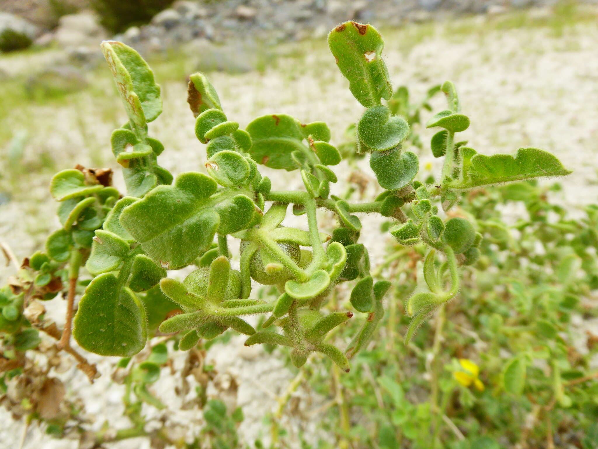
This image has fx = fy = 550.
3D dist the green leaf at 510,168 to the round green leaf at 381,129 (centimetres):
2.1
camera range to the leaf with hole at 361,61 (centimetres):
9.3
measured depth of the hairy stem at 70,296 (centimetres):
11.2
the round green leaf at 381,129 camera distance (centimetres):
9.2
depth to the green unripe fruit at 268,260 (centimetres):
8.7
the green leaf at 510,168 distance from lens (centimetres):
8.9
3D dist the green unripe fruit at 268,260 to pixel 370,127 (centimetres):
2.8
